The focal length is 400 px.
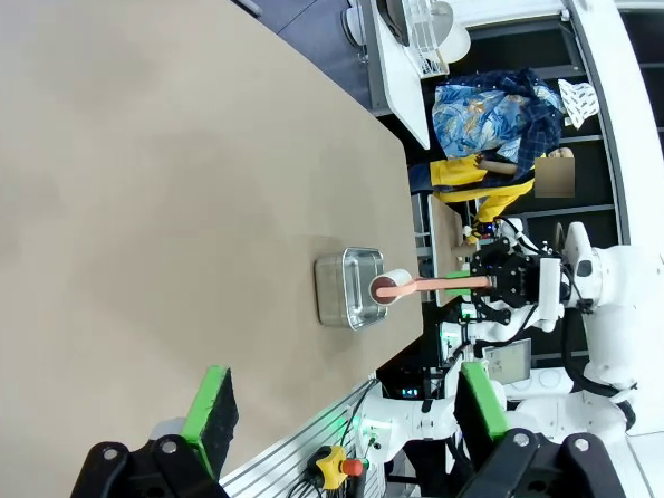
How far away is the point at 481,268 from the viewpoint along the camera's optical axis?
22.18 inches

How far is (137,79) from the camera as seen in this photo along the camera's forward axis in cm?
33.6

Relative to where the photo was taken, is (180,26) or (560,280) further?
(560,280)

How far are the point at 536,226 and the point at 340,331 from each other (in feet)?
14.002

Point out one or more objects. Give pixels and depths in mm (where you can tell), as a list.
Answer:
- pan (347, 288)
- roller (413, 284)
- bare table (152, 156): 353 mm

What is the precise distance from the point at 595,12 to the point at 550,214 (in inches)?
112.15

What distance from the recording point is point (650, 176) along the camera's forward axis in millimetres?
3465

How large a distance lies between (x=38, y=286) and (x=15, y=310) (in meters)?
0.027

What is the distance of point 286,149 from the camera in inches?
22.86

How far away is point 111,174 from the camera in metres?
0.309

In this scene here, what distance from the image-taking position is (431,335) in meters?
2.013

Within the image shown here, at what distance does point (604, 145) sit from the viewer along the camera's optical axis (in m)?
3.892

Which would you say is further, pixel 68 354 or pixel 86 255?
pixel 86 255

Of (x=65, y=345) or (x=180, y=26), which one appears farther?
(x=180, y=26)

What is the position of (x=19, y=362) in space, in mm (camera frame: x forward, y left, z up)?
(214, 218, -76)

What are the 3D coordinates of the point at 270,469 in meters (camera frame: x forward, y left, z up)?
(0.677, 0.117, -0.411)

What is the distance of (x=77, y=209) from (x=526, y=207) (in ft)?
15.482

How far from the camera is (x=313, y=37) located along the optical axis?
254.5 centimetres
